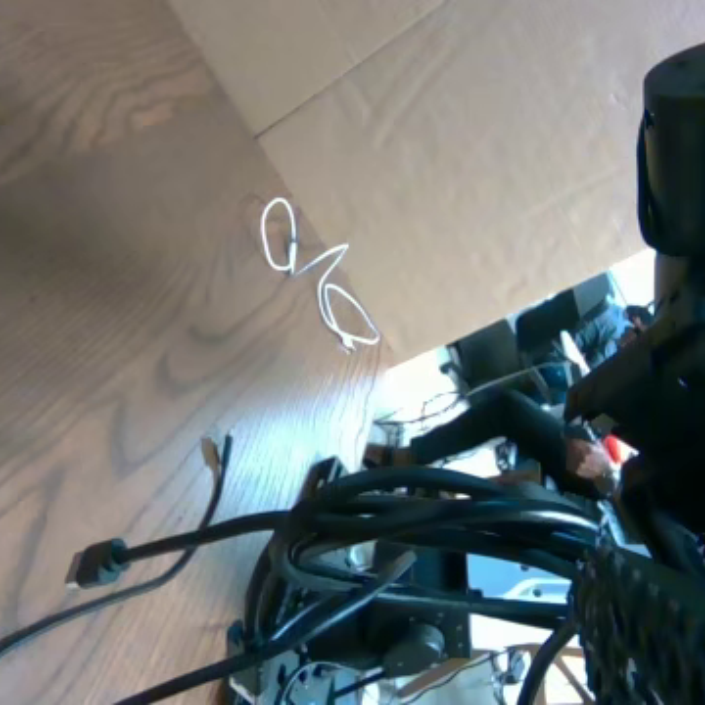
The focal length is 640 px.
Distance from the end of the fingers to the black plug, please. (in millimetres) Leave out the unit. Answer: 328
